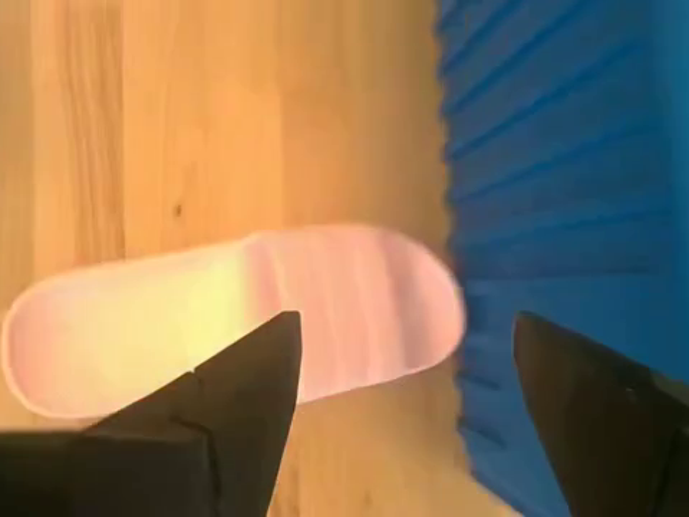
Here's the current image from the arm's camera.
> Compared to the spot at pixel 587,102, how much farther from the lens is the spot at pixel 346,466?
11.2 cm
> Is the spot at pixel 244,198 in excess of 10 cm from the lens? Return a boolean.
True
> Give me the direct distance from the spot at pixel 244,198 to the spot at pixel 485,293.
15.3 cm
